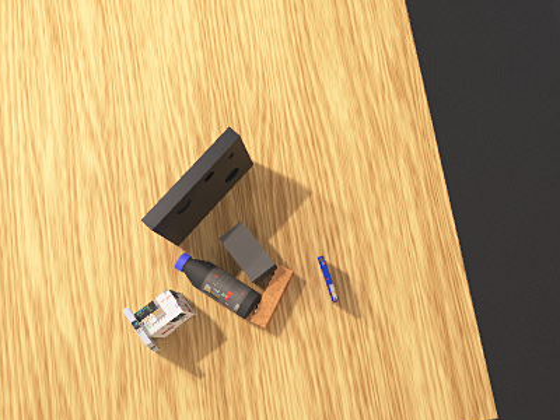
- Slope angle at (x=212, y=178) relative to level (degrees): 89
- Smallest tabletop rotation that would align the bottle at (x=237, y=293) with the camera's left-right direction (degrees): 33
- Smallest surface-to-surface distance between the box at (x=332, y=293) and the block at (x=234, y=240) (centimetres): 6.8
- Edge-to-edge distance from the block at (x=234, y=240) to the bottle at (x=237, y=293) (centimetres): 0.8
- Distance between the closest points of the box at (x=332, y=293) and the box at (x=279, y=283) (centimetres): 4.5
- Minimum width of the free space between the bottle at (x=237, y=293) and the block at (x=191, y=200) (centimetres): 2.4
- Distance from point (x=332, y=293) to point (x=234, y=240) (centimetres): 17.9
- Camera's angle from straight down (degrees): 14
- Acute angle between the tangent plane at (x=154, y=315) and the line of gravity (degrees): 90
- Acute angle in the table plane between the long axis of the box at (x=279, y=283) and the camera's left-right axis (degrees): 63
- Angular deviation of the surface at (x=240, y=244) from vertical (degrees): 90
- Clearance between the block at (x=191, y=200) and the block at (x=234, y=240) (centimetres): 5.8
